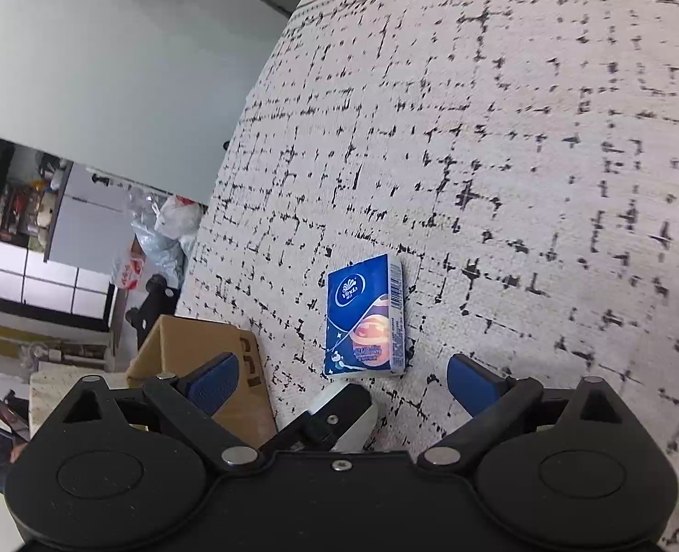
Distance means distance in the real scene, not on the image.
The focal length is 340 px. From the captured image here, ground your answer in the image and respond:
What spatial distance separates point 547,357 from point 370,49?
289 millimetres

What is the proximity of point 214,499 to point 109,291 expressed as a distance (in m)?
3.298

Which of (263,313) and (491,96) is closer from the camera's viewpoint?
(491,96)

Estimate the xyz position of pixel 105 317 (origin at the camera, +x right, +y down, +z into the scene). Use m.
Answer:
(-2.167, 0.391, 2.656)

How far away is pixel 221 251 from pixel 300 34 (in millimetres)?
295

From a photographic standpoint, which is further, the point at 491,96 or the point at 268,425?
the point at 268,425

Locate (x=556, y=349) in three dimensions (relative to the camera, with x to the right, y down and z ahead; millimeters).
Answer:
(101, 34, 135)

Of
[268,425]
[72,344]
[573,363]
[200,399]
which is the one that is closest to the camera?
[200,399]

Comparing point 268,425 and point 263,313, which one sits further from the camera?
point 263,313

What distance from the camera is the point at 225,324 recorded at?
29.8 centimetres

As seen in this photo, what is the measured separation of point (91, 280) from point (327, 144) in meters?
3.070

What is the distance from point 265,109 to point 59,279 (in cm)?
298.4

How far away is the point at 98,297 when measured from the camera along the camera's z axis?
2.556 m

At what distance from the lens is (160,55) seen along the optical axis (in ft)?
3.181

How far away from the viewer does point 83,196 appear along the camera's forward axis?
1.842 m

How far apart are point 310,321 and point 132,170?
1202mm

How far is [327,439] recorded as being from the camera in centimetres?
14.8

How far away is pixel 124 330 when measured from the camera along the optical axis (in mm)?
2371

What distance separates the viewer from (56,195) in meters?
1.732

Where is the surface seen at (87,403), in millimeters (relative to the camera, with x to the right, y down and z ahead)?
(-67, 34, 69)

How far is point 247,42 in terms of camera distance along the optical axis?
3.788ft

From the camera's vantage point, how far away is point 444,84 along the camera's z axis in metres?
0.212

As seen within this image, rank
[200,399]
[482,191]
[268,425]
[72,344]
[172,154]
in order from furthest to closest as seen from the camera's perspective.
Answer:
1. [72,344]
2. [172,154]
3. [268,425]
4. [482,191]
5. [200,399]
